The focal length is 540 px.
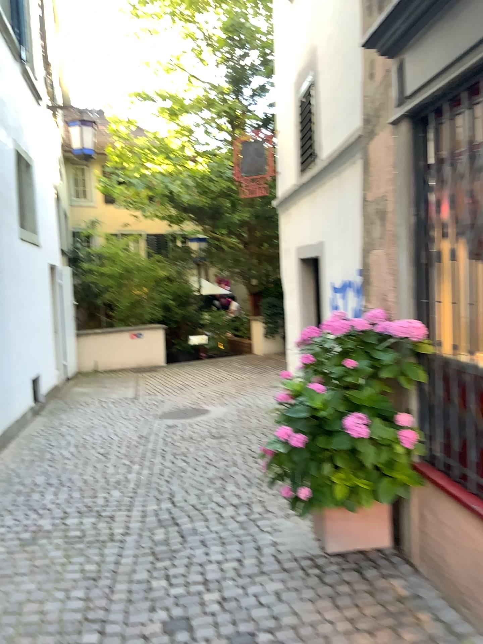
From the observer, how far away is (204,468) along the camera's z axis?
4.75 metres

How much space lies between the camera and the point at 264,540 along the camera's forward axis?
10.5 feet

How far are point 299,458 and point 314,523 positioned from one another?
1.39 ft

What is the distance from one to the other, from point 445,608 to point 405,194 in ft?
6.36

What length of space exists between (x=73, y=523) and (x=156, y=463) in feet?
4.57

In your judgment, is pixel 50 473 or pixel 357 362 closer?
pixel 357 362

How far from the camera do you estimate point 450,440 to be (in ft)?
8.38

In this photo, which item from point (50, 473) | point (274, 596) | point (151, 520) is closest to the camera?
point (274, 596)

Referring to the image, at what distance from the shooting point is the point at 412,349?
2.58 m

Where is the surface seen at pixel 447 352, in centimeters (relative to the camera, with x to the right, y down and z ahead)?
(100, 18, 259)

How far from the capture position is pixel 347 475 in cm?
262

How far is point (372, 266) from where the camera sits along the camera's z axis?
135 inches

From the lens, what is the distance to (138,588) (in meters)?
2.77

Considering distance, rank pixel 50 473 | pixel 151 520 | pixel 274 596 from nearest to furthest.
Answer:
pixel 274 596 < pixel 151 520 < pixel 50 473

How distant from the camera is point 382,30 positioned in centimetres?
269

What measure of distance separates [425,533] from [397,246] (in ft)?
4.80

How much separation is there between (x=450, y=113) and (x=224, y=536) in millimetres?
2654

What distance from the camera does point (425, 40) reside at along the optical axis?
2449 mm

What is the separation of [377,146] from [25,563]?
3.19 meters

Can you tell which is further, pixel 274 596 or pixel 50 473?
pixel 50 473

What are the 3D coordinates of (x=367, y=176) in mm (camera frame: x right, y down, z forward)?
(814, -890, 3447)

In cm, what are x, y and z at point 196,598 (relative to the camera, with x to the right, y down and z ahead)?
(-22, 139, 264)

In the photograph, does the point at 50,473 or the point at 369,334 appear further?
the point at 50,473
